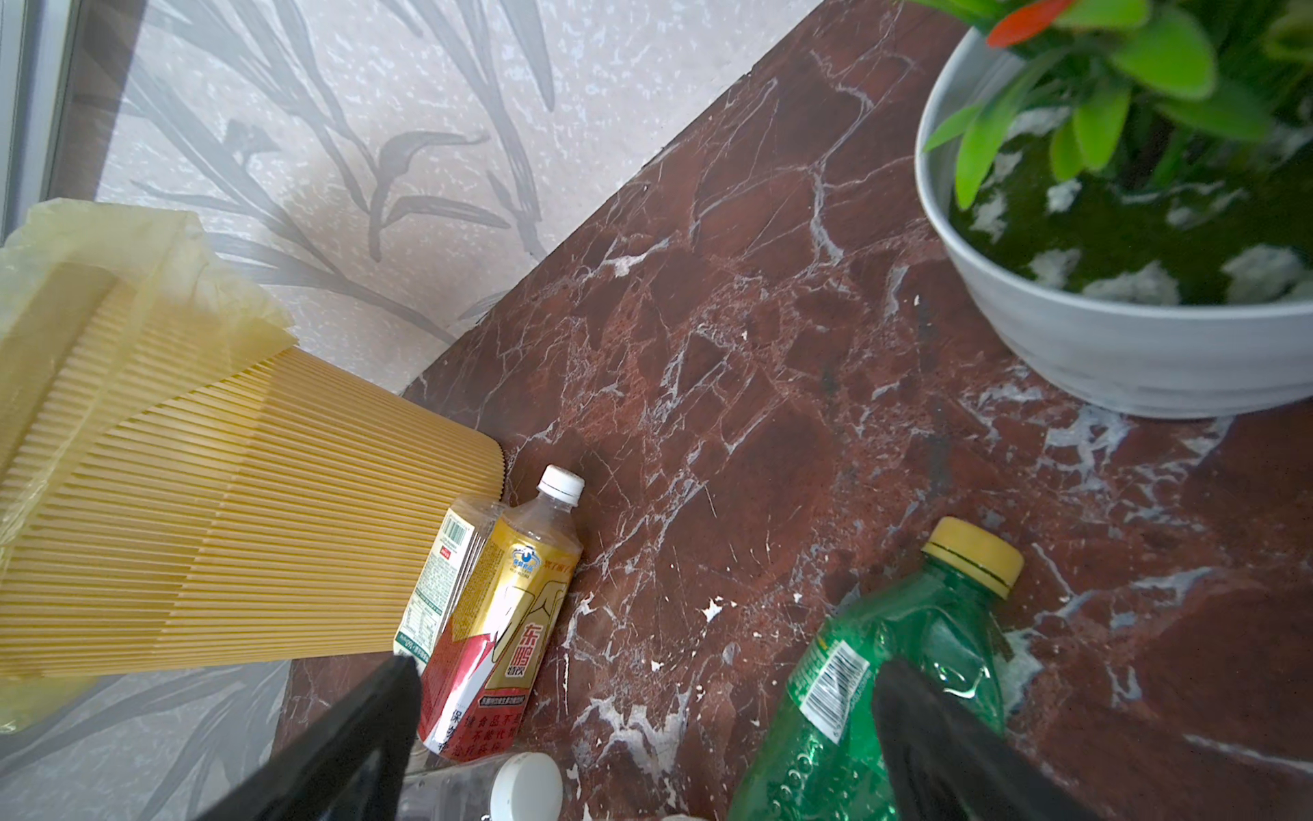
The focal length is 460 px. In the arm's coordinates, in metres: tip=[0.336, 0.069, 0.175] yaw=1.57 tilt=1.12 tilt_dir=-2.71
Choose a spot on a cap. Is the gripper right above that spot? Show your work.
Cap: pixel (968, 549)
Where the gripper would land: (843, 675)
Error right in the image ~ 0.050 m
Error up in the image ~ 0.039 m
Image right, in the arm's axes = (cos(yaw), sin(yaw)) = (cos(1.57), sin(1.57)) = (0.001, 1.000)
Image up, in the arm's axes = (-sin(yaw), cos(yaw)) = (-1.000, 0.001)
Move = error right * image right + error up * image up = 0.050 * (0.001, 1.000) + 0.039 * (-1.000, 0.001) = (-0.039, 0.050) m
Goal = tip + move = (0.336, 0.069) + (-0.039, 0.050) = (0.297, 0.119) m
Distance to move = sqrt((-0.039)**2 + 0.050**2) = 0.063 m
Lined up (within 0.02 m)? 0.063 >= 0.02, so no
